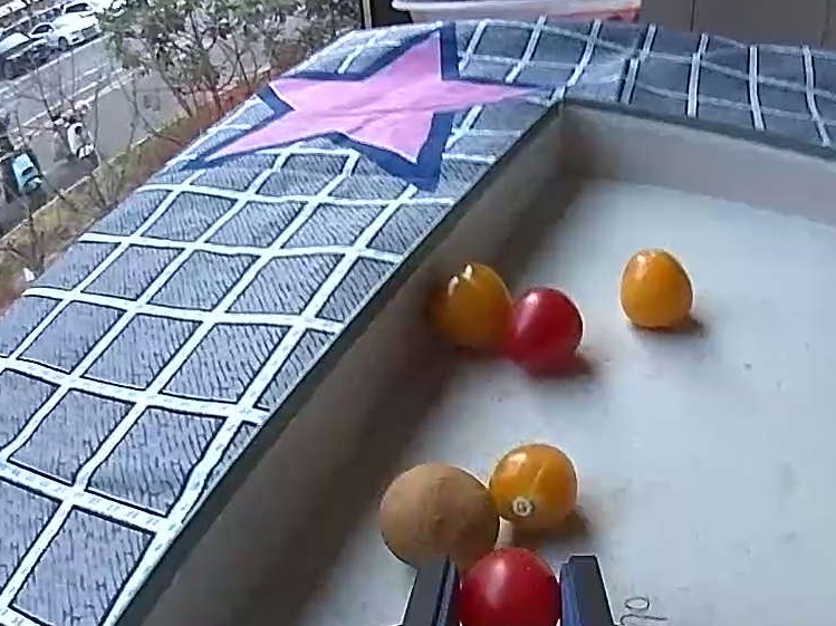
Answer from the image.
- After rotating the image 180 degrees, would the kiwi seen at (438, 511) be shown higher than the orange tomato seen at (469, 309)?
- Yes.
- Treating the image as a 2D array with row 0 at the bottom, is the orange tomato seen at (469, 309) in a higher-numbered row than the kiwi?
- Yes.
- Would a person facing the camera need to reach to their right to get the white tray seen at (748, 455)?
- No.
